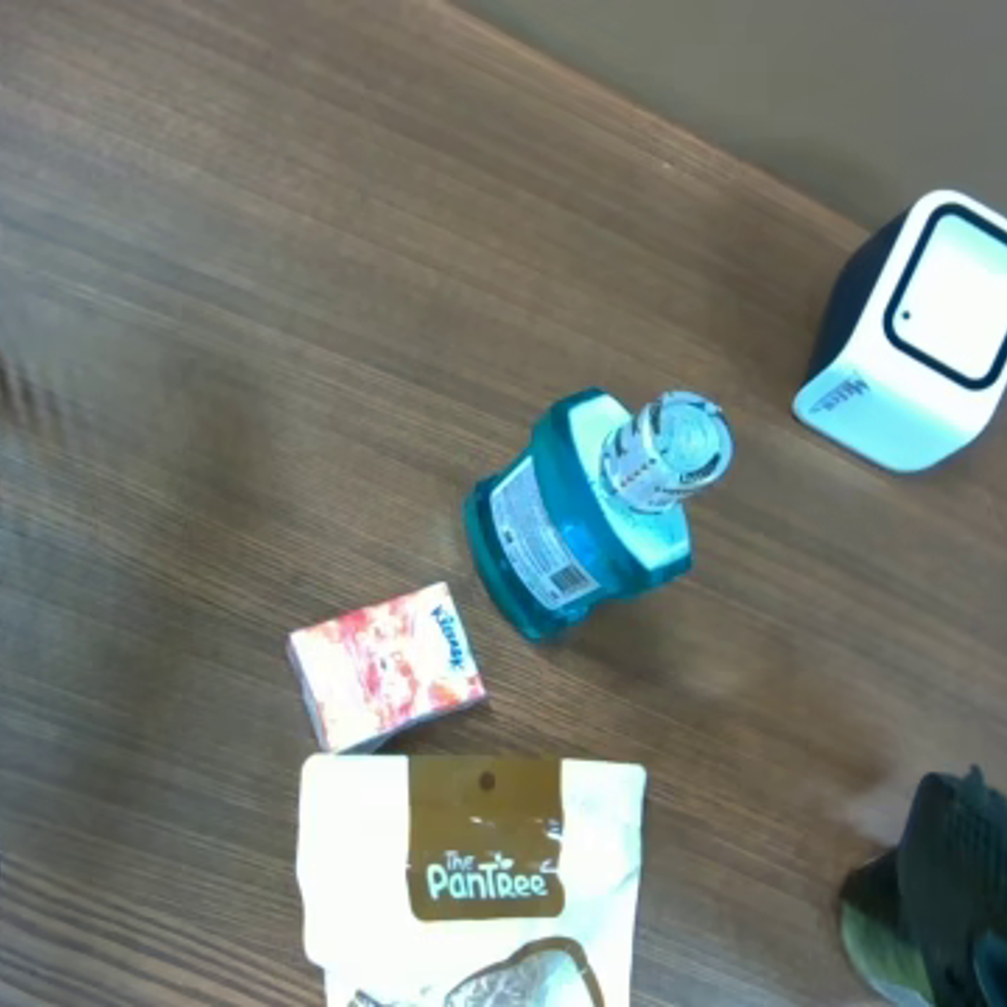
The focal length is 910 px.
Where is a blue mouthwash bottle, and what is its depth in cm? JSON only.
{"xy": [572, 516], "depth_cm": 32.2}
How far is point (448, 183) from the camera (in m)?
0.498
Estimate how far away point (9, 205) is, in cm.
42.9
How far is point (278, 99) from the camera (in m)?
0.486
